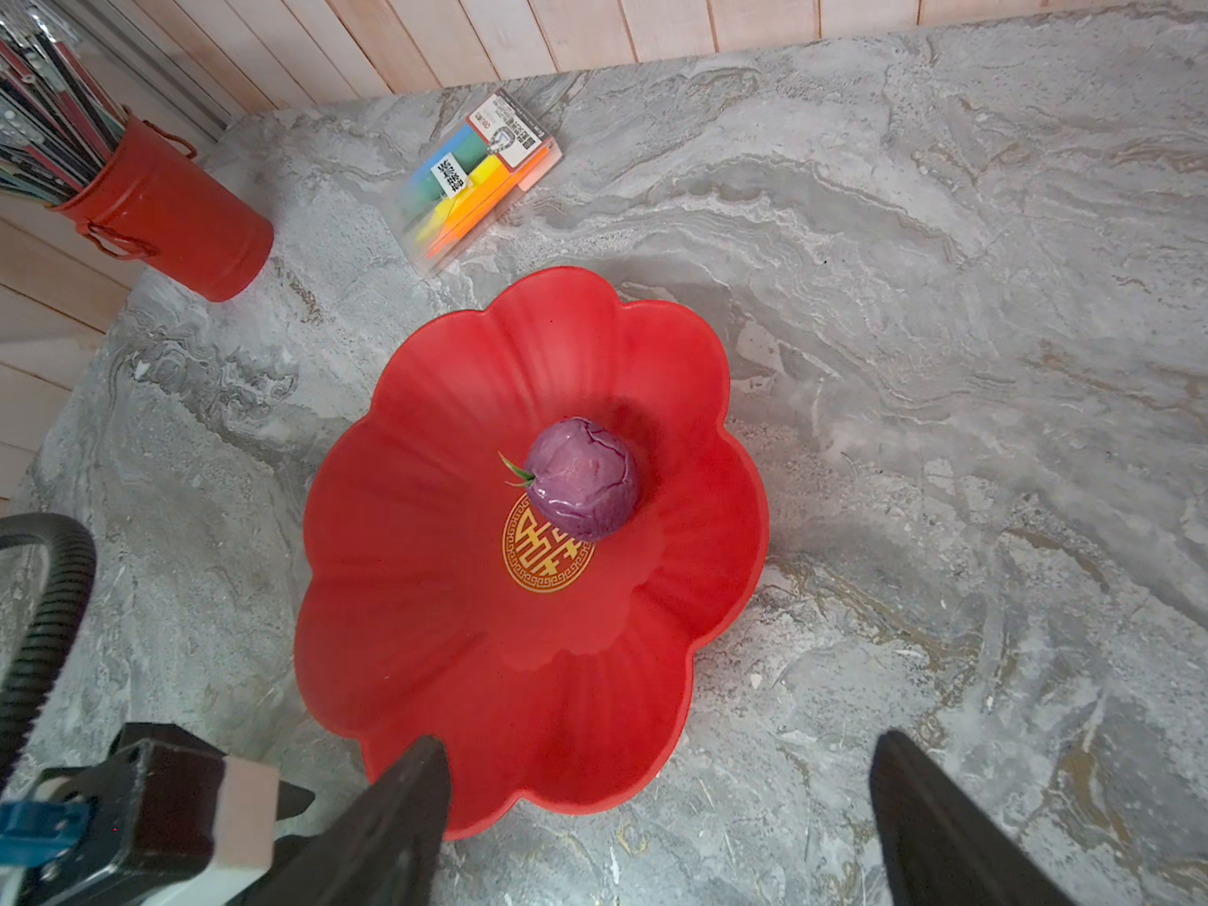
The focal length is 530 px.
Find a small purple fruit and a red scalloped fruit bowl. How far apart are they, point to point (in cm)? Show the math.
Small purple fruit: pixel (578, 473), depth ≈ 24.6 cm
Red scalloped fruit bowl: pixel (495, 636), depth ≈ 29.1 cm
Offset across the image ≈ 10.0 cm
Depth offset = 29.1 − 24.6 = 4.5 cm
Straight-line distance = √(offset across the image² + depth offset²) = √(10.0² + 4.5²) = 11.0 cm
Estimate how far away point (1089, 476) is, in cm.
22.7
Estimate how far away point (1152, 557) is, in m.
0.21
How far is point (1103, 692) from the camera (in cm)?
20.3
